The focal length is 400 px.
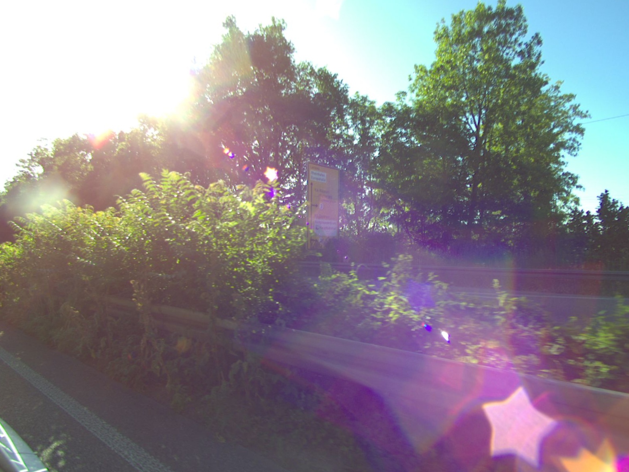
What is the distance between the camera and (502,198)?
25.5 metres

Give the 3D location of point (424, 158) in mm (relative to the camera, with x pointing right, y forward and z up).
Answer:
(6868, 24798, 4683)

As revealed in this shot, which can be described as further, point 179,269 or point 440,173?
point 440,173

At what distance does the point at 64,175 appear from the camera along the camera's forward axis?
155ft

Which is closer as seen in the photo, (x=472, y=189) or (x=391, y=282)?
(x=391, y=282)

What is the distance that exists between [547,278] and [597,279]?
5.41ft

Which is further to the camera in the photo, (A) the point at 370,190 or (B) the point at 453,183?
(A) the point at 370,190

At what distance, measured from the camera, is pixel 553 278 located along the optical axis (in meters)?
14.7

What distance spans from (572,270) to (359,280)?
1301 cm

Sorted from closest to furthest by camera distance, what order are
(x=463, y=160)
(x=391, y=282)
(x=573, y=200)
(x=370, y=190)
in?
(x=391, y=282) < (x=463, y=160) < (x=370, y=190) < (x=573, y=200)

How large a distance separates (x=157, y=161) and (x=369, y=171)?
1886 centimetres

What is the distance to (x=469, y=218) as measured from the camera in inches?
975

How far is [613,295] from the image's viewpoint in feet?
42.2

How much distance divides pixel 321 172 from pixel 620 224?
50.5 ft

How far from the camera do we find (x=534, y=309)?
34.1 feet

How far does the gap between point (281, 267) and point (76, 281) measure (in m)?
3.79

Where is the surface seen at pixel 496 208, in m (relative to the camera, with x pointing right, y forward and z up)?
(11.15, 24.20, 1.61)

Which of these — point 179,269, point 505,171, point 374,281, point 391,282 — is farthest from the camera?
point 505,171

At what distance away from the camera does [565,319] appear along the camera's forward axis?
9.14m

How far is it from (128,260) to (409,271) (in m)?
3.77

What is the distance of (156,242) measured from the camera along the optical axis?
4.92 metres

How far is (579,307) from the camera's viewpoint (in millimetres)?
10585

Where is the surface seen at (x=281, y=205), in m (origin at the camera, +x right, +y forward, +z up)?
(-0.37, 4.50, 0.33)
